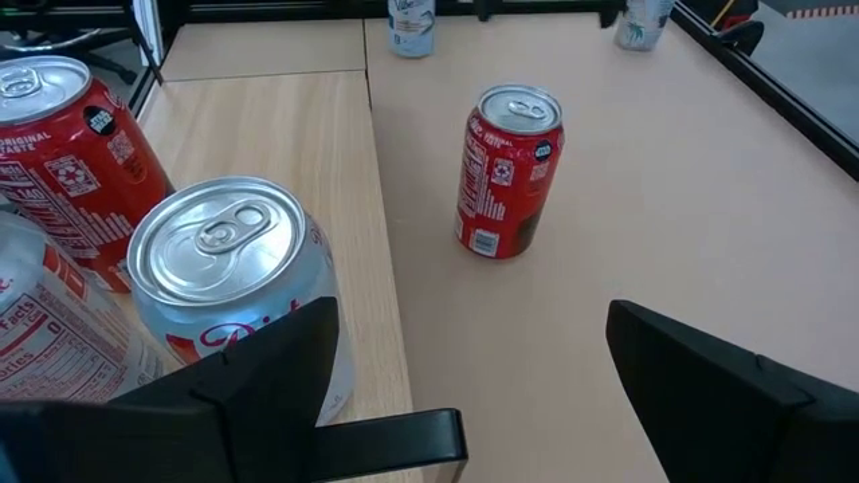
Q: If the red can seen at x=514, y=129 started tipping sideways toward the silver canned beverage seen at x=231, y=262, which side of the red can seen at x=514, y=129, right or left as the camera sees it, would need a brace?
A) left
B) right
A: A
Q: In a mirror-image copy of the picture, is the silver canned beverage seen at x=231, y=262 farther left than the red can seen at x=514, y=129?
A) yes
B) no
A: B
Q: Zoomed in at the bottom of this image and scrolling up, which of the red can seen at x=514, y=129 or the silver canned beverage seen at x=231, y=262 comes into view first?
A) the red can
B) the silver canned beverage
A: B
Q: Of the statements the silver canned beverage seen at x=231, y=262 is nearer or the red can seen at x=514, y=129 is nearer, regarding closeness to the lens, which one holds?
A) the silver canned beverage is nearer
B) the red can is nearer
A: A
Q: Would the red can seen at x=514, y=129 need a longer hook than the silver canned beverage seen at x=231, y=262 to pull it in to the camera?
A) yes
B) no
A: A
